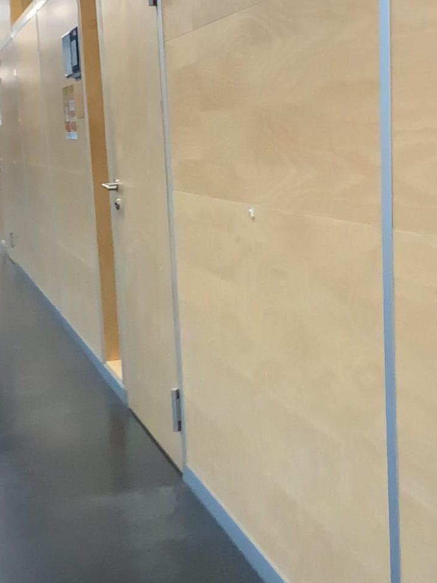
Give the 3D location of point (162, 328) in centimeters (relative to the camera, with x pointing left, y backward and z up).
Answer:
(21, -373, -14)

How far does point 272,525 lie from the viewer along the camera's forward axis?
2.61 metres

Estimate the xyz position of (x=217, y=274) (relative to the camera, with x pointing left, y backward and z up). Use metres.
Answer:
(0.00, -2.91, 0.05)

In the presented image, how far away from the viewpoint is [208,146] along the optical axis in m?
2.86

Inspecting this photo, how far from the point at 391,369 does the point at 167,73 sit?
1.68 meters

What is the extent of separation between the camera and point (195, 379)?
3.27 m

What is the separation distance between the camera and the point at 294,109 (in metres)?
2.19

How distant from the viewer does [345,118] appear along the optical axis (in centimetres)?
194

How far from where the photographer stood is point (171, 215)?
340cm

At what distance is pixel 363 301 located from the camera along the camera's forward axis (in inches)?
76.9

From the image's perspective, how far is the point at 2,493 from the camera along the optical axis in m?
3.45

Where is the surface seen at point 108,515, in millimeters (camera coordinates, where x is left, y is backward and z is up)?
(371, -3244, -754)

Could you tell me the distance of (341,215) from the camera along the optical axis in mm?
2016
